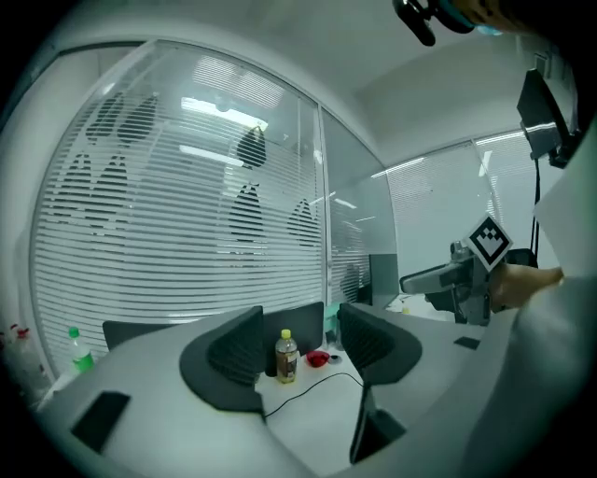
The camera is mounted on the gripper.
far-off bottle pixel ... (286, 358)
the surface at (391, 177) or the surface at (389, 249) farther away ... The surface at (391, 177)
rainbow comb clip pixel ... Not in the image
